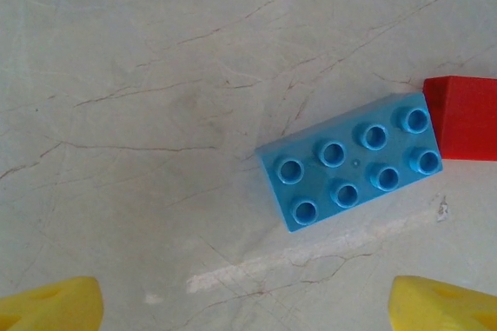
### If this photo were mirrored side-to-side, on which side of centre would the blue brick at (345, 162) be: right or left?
left

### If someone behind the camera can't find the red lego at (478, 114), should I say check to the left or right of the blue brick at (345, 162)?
right

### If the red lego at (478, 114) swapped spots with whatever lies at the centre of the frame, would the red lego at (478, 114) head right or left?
left

